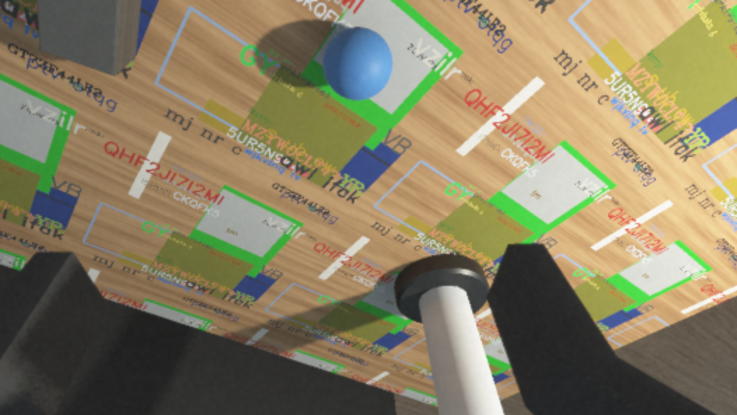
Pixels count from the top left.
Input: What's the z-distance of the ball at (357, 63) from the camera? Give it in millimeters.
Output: 202 mm
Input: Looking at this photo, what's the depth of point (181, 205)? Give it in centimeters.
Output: 30.6 cm
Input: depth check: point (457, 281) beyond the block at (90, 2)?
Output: Yes
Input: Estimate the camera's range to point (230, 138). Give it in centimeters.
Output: 26.9 cm
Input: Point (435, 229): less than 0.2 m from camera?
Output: No
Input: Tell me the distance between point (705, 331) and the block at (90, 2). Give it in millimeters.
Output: 2921 mm
